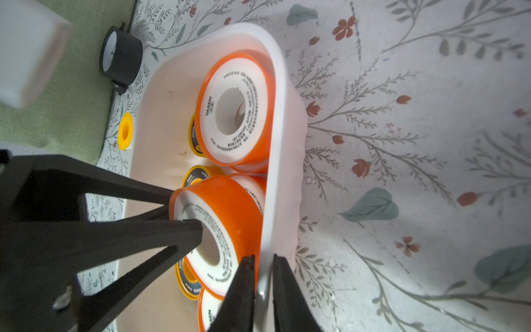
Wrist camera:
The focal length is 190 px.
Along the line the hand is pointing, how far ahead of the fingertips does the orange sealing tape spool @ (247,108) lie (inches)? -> Around 2.4 in.
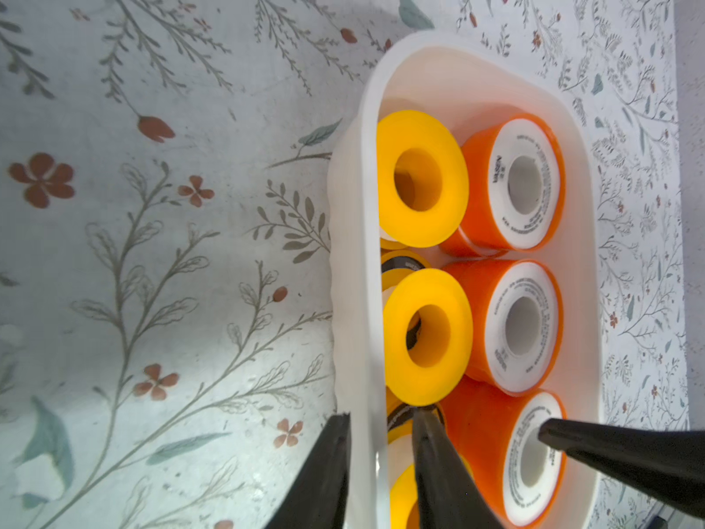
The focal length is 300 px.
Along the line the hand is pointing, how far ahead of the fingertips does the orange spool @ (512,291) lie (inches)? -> Around 2.9 in.
